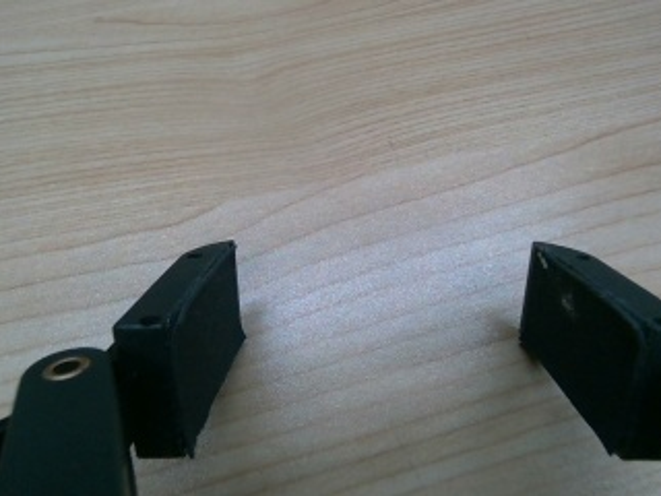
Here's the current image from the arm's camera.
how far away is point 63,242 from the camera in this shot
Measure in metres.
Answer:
0.120
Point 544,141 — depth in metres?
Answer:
0.135
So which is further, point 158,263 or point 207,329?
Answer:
point 158,263
